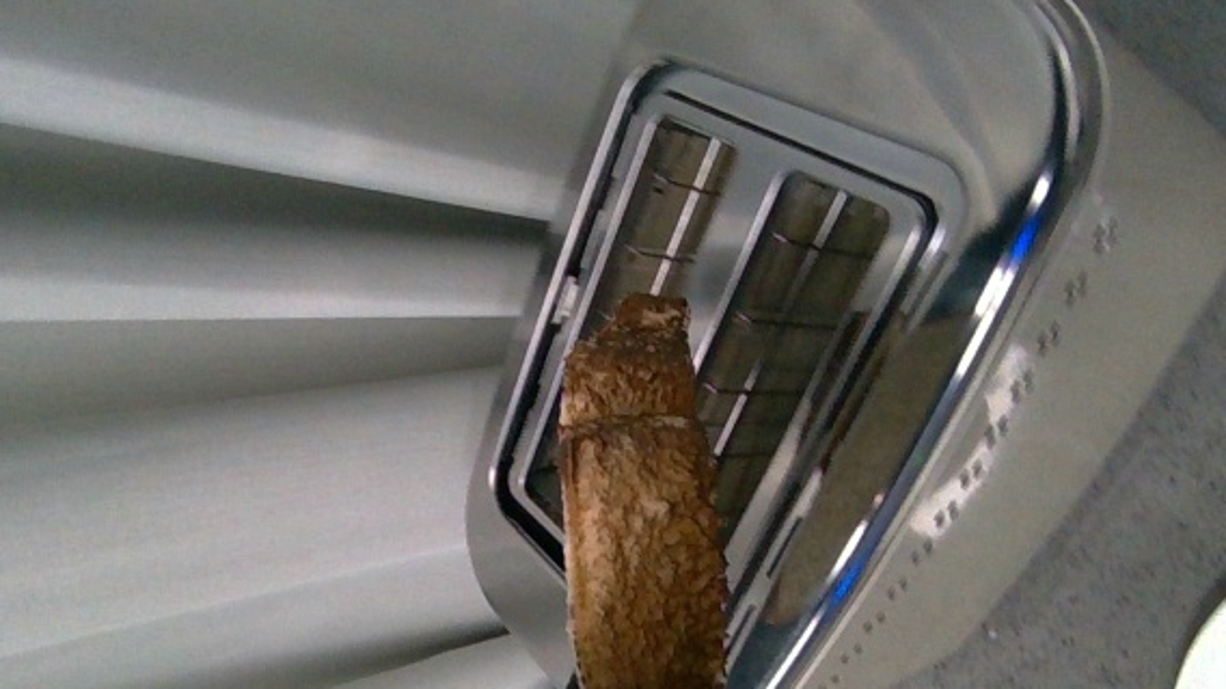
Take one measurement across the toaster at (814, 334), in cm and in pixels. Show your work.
Real span ≈ 21.0 cm
Edges: (549, 236), (1112, 445)
Span in the image = √((1112 − 549)² + (445 − 236)²) = 601 px
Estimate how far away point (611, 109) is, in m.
0.272
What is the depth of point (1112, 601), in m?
0.337
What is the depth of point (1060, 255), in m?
0.191
